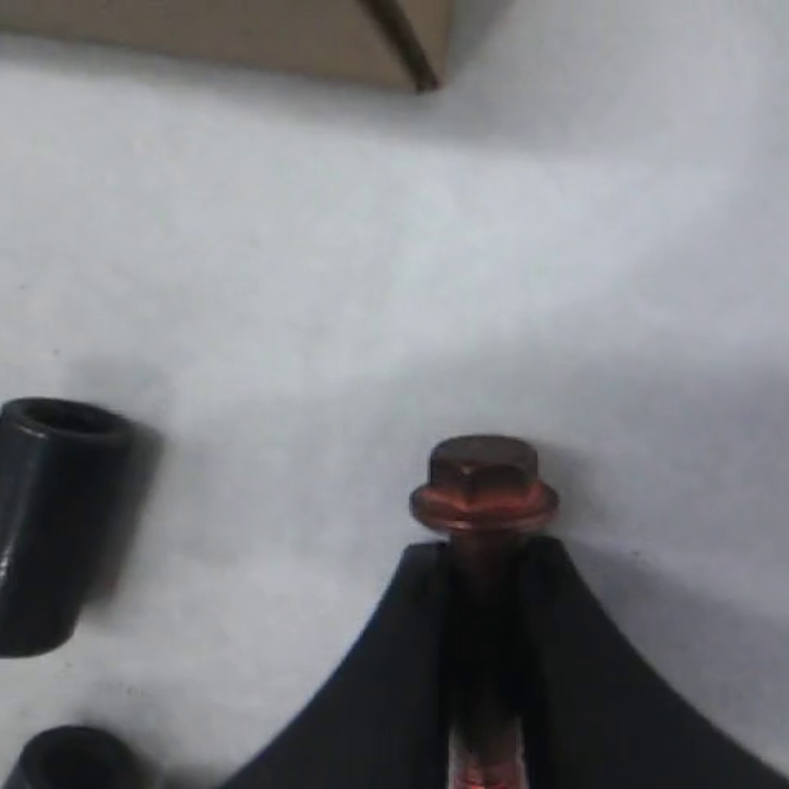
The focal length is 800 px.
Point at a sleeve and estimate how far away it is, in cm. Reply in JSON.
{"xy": [35, 528], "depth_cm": 10.7}
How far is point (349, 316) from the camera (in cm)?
11.7
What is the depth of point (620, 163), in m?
0.112
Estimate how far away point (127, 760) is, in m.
0.125
